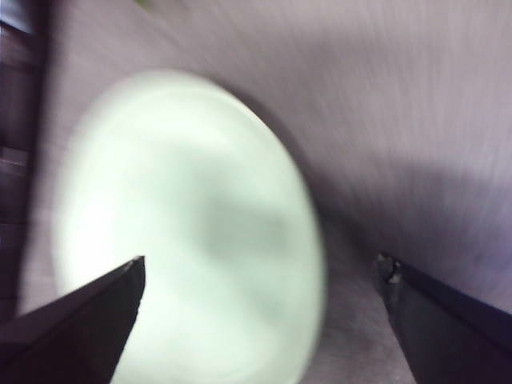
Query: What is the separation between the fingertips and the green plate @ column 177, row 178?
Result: Around 11.4 cm.
